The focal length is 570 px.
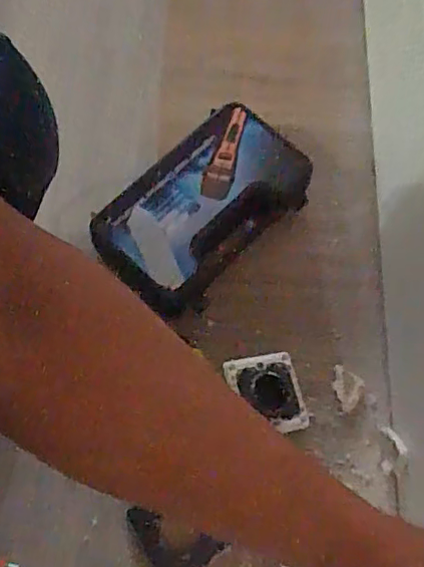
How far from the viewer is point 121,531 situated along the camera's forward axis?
1.901ft

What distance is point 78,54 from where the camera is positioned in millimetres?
904

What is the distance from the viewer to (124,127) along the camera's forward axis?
3.265 ft

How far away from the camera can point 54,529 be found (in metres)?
0.574

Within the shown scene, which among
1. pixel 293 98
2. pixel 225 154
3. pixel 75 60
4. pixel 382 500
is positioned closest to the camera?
pixel 382 500

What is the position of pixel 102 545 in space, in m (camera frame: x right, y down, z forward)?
(-0.110, 0.262, 0.576)

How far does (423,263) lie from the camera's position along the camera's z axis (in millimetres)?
640

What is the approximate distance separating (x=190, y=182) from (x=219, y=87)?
10.83 inches

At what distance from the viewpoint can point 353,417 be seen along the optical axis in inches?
24.63

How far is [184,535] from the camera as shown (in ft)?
1.888

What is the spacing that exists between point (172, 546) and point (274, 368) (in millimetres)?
207

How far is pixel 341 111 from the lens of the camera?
80.7 cm

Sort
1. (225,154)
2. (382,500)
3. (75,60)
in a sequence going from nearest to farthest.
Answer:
(382,500)
(225,154)
(75,60)

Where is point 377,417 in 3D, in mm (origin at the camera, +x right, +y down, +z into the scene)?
(175, 141, 616)

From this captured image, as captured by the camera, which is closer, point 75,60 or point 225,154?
point 225,154

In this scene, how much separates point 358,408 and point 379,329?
3.64 inches

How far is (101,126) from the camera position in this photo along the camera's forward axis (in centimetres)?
101.4

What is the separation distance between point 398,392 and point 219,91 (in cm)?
50.7

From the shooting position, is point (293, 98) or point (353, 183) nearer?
point (353, 183)

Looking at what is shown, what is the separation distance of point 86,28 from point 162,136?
0.215m

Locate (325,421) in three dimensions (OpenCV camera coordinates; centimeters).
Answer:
(12.3, 15.0, 63.3)

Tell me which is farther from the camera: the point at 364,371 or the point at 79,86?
the point at 79,86

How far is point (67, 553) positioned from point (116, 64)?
0.690 m
